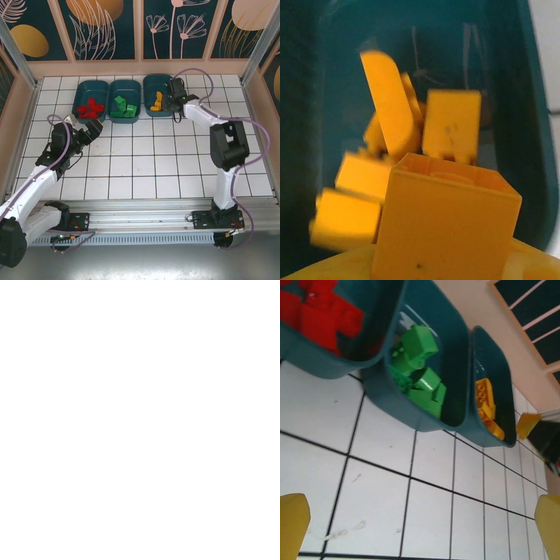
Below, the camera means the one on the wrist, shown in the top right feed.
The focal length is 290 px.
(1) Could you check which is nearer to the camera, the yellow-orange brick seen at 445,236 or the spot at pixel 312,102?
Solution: the yellow-orange brick seen at 445,236
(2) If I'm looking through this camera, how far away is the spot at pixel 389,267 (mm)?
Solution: 67 mm
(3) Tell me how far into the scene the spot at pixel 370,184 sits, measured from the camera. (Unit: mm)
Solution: 153 mm
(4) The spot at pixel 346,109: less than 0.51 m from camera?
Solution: yep
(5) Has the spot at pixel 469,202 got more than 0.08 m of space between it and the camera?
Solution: nope
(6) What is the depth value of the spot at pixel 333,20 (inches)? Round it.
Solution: 9 in
